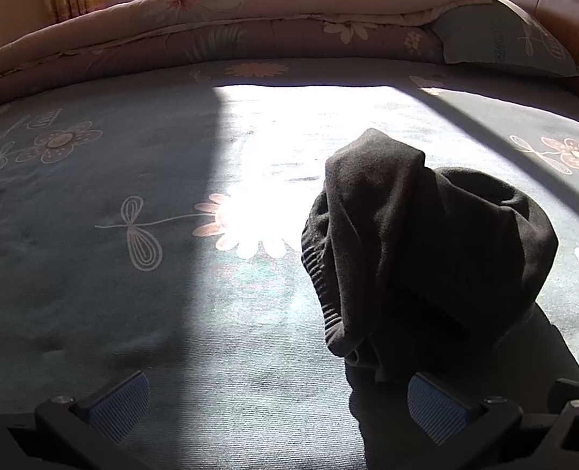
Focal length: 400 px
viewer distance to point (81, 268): 33.1 cm
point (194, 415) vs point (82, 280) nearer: point (194, 415)
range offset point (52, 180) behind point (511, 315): 27.2 cm
